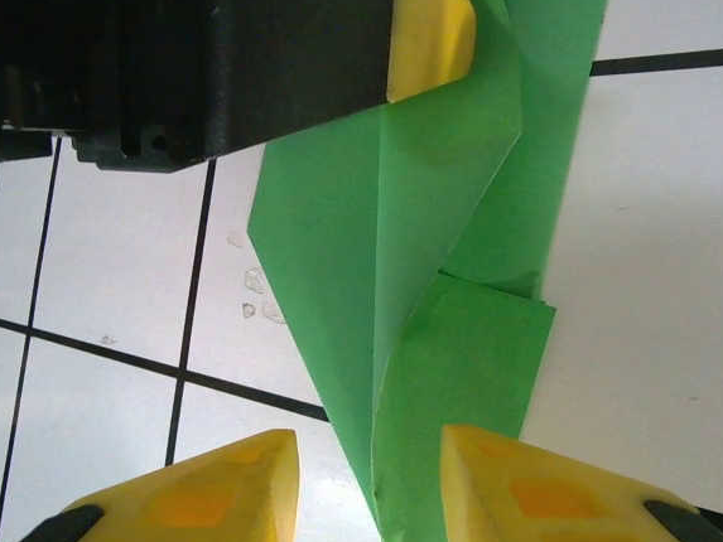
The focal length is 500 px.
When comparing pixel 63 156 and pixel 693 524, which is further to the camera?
pixel 63 156

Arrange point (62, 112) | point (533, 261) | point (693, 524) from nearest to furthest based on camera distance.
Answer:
point (693, 524) → point (62, 112) → point (533, 261)

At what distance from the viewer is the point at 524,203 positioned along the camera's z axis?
0.128 m

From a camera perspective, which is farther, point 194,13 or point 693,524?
point 194,13

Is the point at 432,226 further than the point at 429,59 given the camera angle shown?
Yes

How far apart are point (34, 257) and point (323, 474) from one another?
17.5 centimetres

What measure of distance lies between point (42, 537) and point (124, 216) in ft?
0.535

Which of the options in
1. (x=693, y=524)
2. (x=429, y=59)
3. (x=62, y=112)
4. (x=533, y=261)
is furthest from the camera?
(x=533, y=261)

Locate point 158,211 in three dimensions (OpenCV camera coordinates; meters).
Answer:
(-0.078, -0.023, 0.191)

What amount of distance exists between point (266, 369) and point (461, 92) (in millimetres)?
102

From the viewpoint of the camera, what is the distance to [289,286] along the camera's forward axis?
15.8 centimetres

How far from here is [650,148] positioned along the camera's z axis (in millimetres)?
116

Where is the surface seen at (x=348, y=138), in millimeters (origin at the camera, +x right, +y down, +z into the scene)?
(-4, -41, 153)

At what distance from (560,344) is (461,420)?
0.032 m

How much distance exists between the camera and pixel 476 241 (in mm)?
132

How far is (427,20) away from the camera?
9.9 centimetres

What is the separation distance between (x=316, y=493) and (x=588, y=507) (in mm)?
99

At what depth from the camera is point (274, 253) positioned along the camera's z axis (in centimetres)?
16.2

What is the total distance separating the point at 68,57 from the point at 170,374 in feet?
0.416

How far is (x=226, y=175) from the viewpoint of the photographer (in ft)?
0.579

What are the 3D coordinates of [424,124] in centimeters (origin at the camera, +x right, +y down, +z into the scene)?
(1.7, -4.1, 13.8)

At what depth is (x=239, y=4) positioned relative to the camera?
0.081 meters

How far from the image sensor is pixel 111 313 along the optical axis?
0.199 metres
